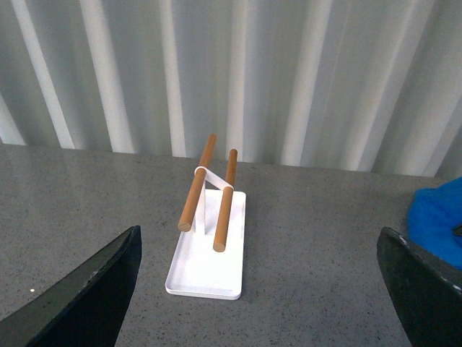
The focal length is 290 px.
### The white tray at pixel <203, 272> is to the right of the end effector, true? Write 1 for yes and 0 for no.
0

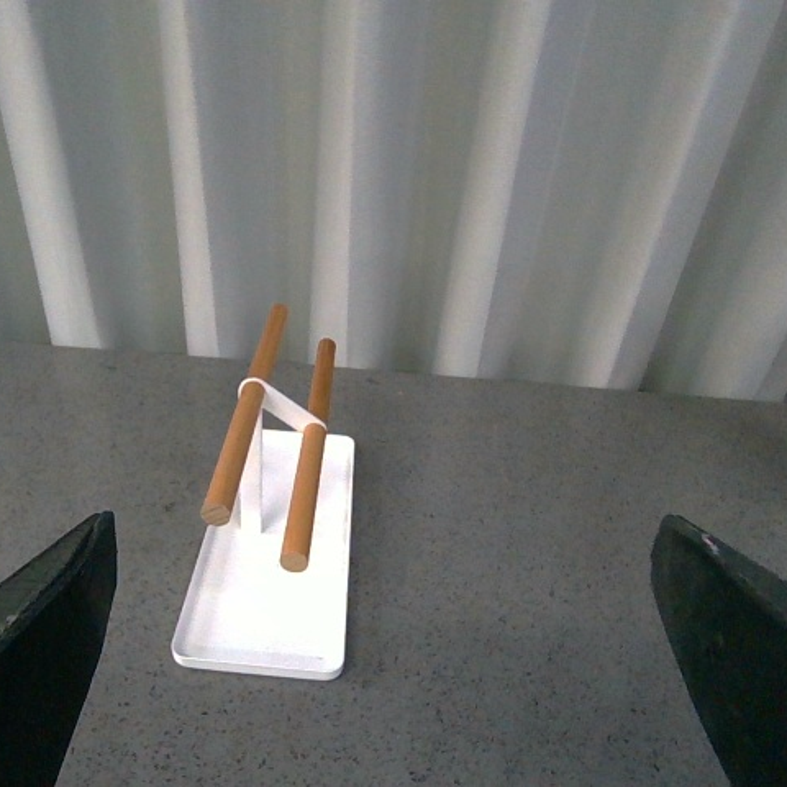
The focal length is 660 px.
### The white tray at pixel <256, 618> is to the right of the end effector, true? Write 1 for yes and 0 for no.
0

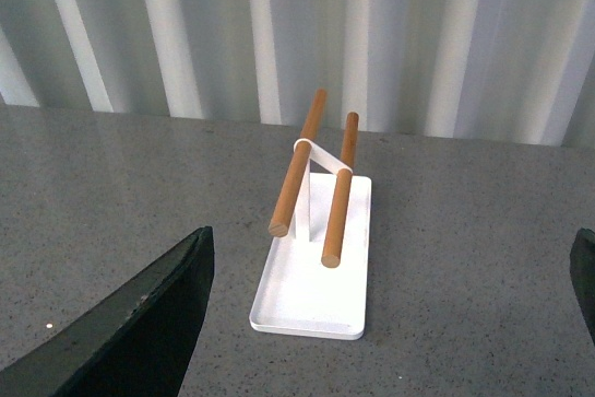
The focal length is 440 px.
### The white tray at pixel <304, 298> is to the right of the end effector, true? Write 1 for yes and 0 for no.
0

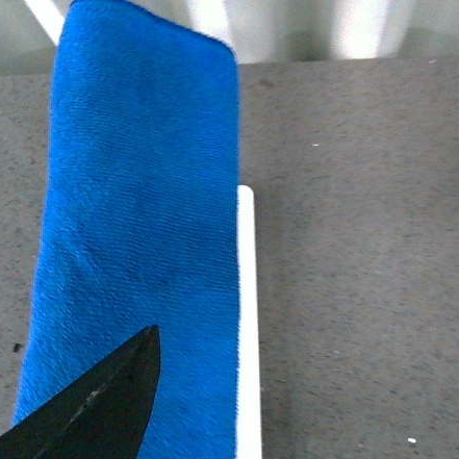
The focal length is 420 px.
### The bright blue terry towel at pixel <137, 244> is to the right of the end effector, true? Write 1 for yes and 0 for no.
0

